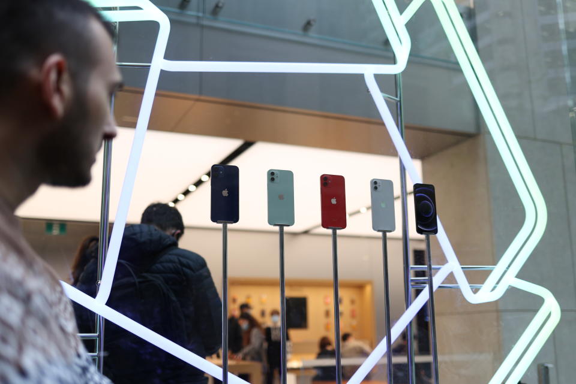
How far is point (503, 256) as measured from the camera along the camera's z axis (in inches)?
93.7

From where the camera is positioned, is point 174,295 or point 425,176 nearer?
point 174,295

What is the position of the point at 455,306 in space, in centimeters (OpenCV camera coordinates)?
(62, 43, 232)

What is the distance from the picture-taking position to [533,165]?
8.34 feet

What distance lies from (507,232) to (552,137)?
515 millimetres

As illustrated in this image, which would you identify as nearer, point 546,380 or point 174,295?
point 174,295

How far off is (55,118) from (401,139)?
6.32 feet

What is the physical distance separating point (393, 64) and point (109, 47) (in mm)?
1946

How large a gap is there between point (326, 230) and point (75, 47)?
5.58ft

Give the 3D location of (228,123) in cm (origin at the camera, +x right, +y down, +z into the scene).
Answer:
(-20, -23, 212)

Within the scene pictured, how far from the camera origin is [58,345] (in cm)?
42

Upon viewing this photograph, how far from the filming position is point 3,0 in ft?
1.47

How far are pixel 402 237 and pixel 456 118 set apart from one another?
1.91ft

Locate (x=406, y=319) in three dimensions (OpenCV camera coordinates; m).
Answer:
(0.41, 0.44, 2.15)

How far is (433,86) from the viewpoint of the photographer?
8.03 ft

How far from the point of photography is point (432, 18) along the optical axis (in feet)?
8.15

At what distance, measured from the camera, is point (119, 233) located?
185cm

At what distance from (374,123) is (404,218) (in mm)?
367

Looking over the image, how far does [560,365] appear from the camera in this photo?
2.43 metres

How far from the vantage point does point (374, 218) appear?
6.76 ft
